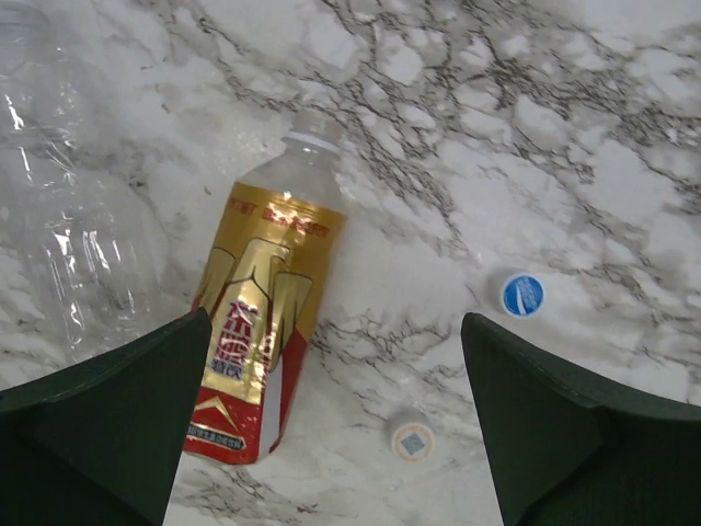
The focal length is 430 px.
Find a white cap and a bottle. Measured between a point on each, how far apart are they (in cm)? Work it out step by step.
White cap: at (412, 437), depth ≈ 27.1 cm
Bottle: at (271, 256), depth ≈ 20.2 cm
Offset in the image plane ≈ 13.6 cm
Depth offset = 27.1 − 20.2 = 6.9 cm
Straight-line distance = √(offset in the image plane² + depth offset²) = √(13.6² + 6.9²) = 15.3 cm
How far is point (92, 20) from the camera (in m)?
0.25
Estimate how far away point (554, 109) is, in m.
0.26
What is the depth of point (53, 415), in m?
0.07
